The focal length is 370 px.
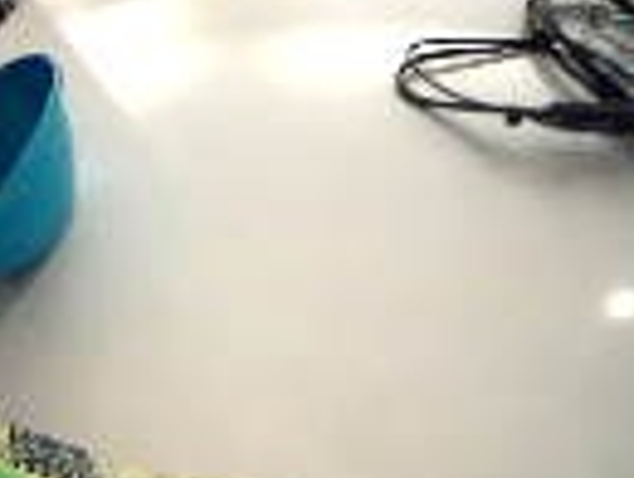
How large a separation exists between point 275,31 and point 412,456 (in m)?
0.263

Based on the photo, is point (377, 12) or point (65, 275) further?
point (377, 12)

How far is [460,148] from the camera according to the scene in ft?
0.599

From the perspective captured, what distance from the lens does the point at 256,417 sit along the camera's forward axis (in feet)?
0.423

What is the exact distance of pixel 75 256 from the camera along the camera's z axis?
0.170 metres

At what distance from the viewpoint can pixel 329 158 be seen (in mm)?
184

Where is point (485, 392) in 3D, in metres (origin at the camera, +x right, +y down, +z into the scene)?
(0.066, 0.055, 0.129)

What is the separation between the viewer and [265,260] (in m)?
0.160

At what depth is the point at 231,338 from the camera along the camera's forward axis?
14.4 cm

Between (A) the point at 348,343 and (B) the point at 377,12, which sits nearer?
(A) the point at 348,343

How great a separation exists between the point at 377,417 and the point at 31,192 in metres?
0.175

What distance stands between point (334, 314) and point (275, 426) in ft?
0.164

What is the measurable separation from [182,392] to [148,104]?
0.184m

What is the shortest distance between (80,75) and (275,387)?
291 mm

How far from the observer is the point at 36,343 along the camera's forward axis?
0.484 feet

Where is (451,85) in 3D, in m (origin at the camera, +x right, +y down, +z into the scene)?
(0.079, -0.089, 0.206)

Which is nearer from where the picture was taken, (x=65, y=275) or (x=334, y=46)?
(x=65, y=275)

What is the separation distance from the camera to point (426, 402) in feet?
0.422

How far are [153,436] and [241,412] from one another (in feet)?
0.129

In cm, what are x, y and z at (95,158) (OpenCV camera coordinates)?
(-13.5, -5.5, 20.2)

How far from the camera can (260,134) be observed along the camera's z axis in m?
0.196
